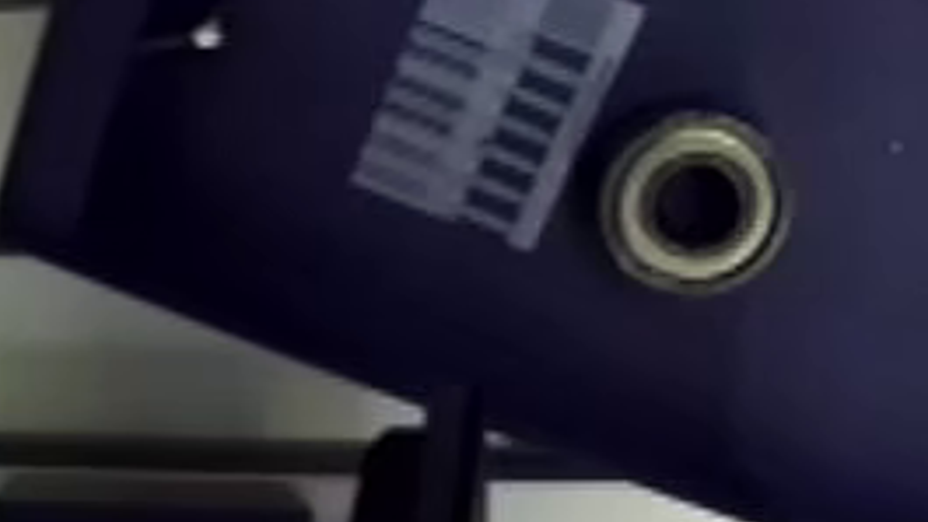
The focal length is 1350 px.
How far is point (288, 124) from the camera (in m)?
0.238
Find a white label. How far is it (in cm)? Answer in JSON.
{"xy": [485, 92], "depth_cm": 23.7}
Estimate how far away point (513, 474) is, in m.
0.277
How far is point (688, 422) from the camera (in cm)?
26.4
